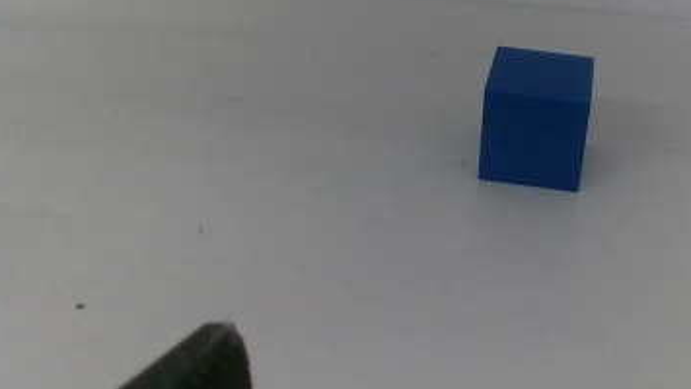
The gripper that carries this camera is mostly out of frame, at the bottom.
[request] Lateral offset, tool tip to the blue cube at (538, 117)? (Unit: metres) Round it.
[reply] right 0.02
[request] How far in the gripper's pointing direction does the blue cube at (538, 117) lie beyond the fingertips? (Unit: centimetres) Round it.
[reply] 30
